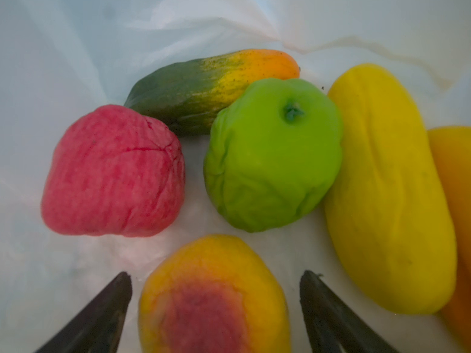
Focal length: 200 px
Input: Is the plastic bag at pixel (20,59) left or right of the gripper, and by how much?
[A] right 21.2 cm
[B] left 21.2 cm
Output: [B] left 21.2 cm
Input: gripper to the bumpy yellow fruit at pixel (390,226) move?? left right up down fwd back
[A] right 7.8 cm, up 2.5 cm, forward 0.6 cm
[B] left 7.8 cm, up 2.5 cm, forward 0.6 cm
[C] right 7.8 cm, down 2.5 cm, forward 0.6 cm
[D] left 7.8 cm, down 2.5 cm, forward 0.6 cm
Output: [A] right 7.8 cm, up 2.5 cm, forward 0.6 cm
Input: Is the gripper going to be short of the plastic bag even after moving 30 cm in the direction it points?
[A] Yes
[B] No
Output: [B] No
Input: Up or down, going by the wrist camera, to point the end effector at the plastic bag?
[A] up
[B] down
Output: [A] up
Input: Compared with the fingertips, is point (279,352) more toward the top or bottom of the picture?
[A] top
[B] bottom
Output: [B] bottom
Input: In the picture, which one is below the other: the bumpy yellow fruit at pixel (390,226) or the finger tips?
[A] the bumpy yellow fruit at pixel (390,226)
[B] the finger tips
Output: [B] the finger tips
